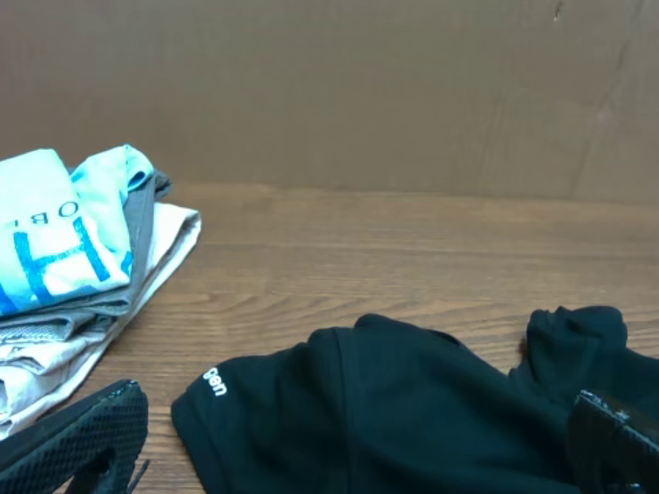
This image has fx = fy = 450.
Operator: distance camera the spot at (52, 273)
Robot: ~28.8 cm
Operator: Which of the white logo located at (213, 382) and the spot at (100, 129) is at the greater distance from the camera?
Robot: the spot at (100, 129)
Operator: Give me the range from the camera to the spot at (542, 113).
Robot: ~55.4 cm
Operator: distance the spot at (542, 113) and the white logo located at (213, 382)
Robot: ~51.1 cm
